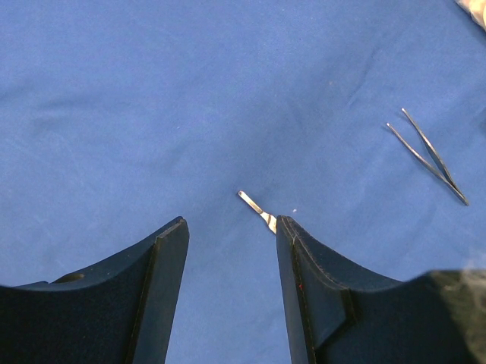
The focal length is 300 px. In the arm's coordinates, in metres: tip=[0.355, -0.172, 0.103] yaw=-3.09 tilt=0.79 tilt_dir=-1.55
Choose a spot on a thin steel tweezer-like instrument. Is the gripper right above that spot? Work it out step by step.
Thin steel tweezer-like instrument: at (446, 177)
Where the gripper would land: (232, 202)
Error right in the picture ≈ 0.167 m
Error up in the picture ≈ 0.017 m
Picture right, in the arm's axes = (cos(yaw), sin(yaw)) = (cos(-3.09), sin(-3.09)) = (-0.999, -0.052)
Picture up, in the arm's axes = (-sin(yaw), cos(yaw)) = (0.052, -0.999)
Move = error right · picture right + error up · picture up = 0.167 · (-0.999, -0.052) + 0.017 · (0.052, -0.999) = (-0.166, -0.026) m
Goal = tip + move = (0.355, -0.172) + (-0.166, -0.026) = (0.189, -0.198) m
Length of the move = √((-0.166)² + (-0.026)²) = 0.168 m
Lined up (within 0.02 m)? 0.168 ≥ 0.02, so no
